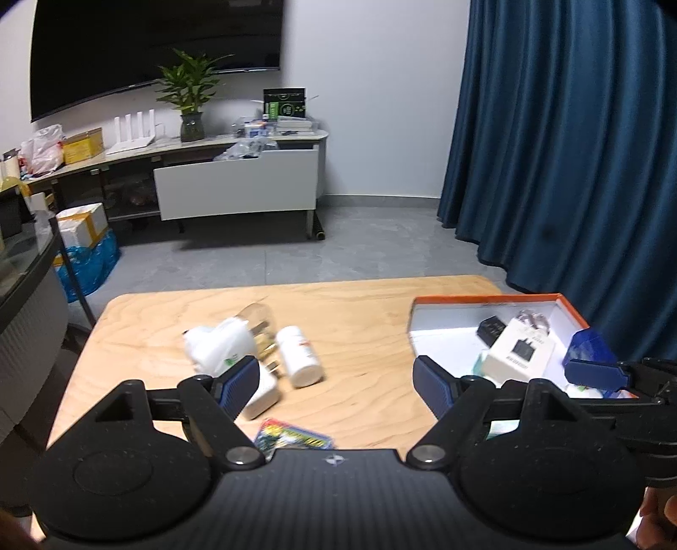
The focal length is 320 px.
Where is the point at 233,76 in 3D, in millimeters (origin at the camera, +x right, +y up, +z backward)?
(-483, 1005, -1151)

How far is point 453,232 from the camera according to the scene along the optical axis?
5.086 feet

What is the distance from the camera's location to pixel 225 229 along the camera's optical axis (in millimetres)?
1390

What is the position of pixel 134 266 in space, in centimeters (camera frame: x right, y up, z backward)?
(-84.7, 11.2, -111.4)

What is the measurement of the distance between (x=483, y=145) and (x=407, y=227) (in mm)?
566

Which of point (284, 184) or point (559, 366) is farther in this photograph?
point (284, 184)

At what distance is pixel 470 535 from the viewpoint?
0.038 m

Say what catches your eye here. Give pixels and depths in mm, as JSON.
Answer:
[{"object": "white bottle", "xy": [298, 358], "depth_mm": 278}]

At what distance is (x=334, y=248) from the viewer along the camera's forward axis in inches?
51.39

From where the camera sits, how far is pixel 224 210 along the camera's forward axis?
1085 mm

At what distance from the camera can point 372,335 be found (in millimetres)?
350

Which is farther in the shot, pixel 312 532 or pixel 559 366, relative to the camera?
pixel 559 366

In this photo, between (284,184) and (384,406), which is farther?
(284,184)

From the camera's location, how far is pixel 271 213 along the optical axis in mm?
1543

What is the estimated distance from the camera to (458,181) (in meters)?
1.424

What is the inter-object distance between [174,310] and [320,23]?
1.441 meters

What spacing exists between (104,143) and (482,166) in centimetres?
183.0

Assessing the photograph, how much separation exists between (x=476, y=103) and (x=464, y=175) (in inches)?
15.02
